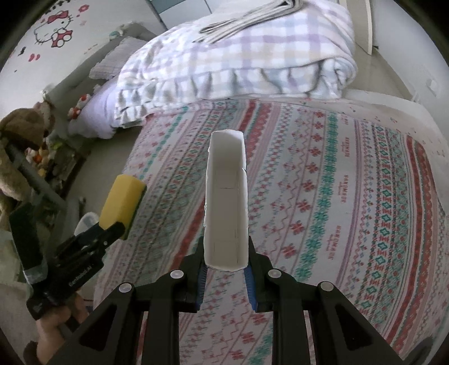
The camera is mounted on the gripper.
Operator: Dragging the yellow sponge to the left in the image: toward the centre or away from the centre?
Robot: Away from the centre
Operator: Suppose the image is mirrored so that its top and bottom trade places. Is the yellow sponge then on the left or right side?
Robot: Left
